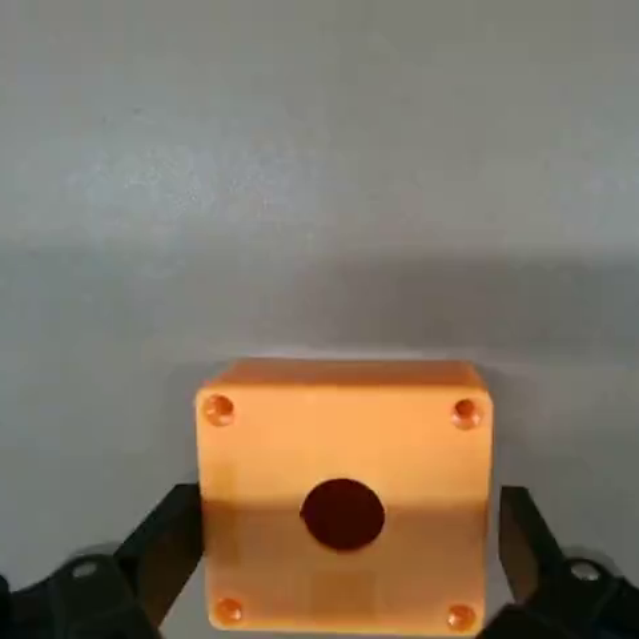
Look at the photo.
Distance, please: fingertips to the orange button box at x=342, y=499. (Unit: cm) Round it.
about 2 centimetres
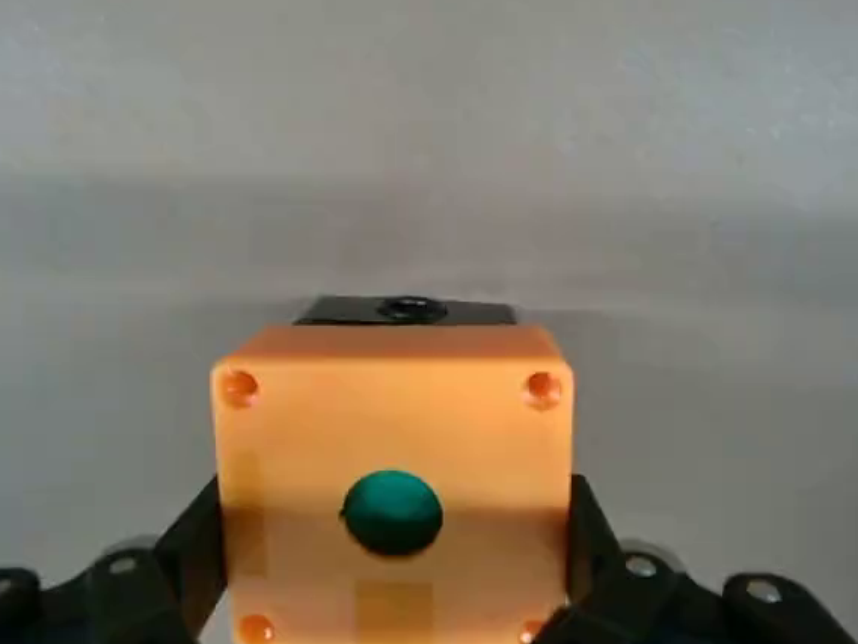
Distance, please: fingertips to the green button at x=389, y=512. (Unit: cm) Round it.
about 3 centimetres
